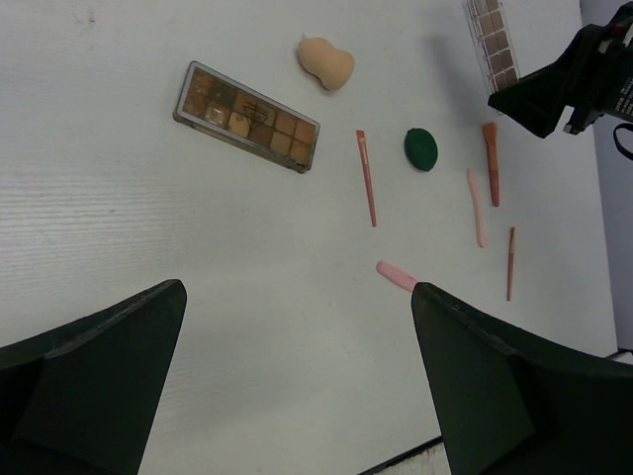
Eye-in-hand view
If I push the palette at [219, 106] from its left side, will it move away from the centre or toward the centre of the photo?

toward the centre

To drop the palette out of the shot soonest, which way should the camera pan, left or right?

right

